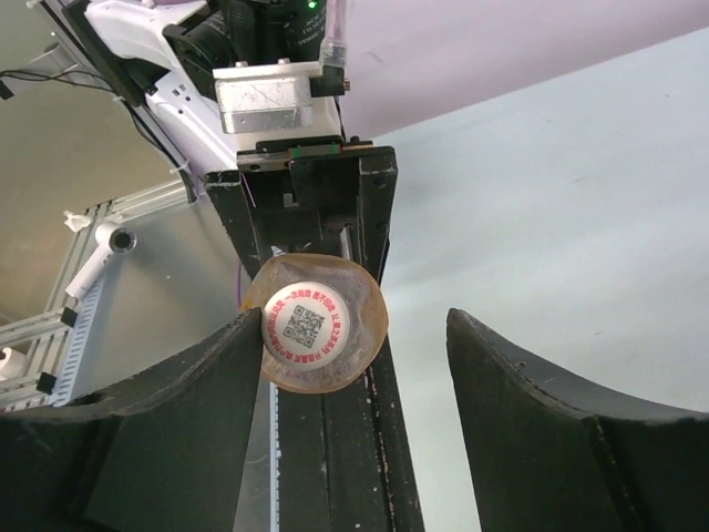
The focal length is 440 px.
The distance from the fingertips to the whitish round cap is 17 millimetres.
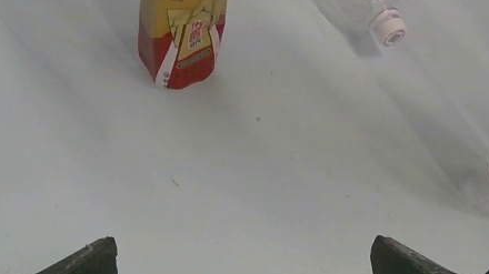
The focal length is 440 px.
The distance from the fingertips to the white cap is 377 millimetres.
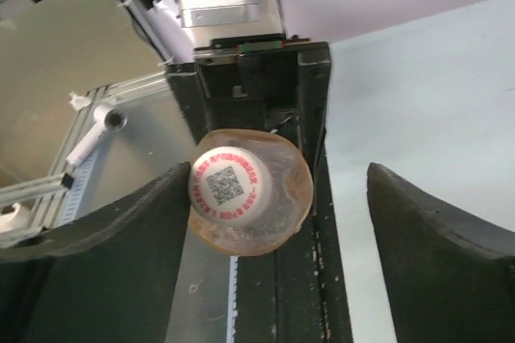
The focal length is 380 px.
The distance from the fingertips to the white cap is 20 millimetres.
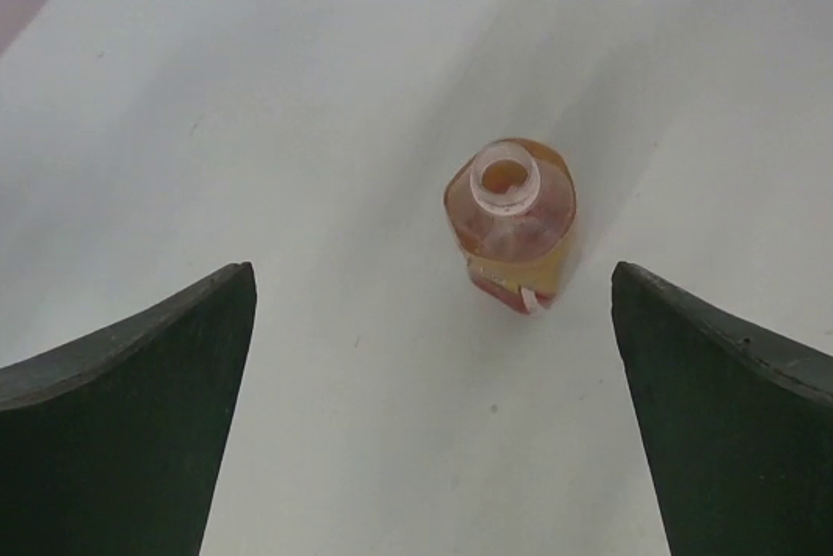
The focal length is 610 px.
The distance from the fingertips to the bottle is 123 millimetres.
